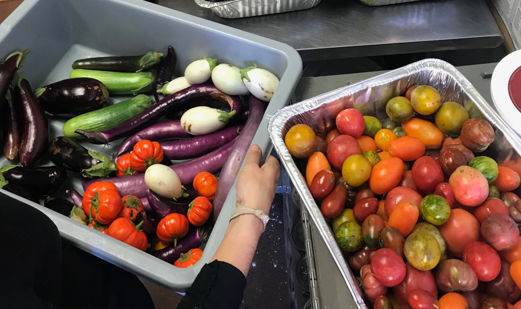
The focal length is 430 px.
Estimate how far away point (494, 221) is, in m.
0.488
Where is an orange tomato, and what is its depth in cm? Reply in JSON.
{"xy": [424, 132], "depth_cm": 59.9}
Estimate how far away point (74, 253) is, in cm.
62.1
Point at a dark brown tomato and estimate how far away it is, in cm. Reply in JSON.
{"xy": [392, 240], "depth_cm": 49.6}
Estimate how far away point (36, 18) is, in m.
0.821
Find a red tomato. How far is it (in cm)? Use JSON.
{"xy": [459, 230], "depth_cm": 50.8}
